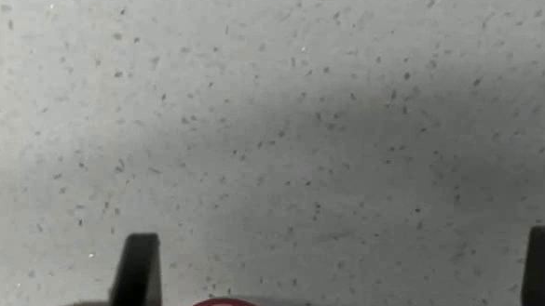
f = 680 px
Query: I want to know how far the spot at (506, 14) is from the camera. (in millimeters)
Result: From where the picture was taken, the spot at (506, 14) is about 280 mm away.
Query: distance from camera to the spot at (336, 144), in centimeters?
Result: From the viewpoint of this photo, the spot at (336, 144) is 28.3 cm away.
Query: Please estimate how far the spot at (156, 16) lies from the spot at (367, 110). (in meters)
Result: Measured point to point, the spot at (156, 16) and the spot at (367, 110) are 0.092 m apart.
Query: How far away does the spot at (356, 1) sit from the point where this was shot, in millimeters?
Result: The spot at (356, 1) has a depth from the camera of 268 mm.
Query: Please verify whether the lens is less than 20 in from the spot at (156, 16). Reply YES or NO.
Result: YES
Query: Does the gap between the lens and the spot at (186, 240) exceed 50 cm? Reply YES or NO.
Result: NO
